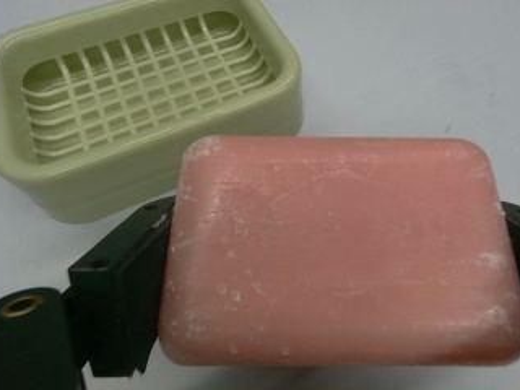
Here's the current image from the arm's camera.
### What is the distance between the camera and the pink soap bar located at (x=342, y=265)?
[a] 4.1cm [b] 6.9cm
b

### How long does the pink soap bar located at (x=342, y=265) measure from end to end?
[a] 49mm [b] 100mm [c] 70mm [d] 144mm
c

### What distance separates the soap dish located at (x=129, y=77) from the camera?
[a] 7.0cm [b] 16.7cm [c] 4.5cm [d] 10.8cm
b

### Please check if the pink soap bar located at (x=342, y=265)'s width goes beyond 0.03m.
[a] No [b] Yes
b

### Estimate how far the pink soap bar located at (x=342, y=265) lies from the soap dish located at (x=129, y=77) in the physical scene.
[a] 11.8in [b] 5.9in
b

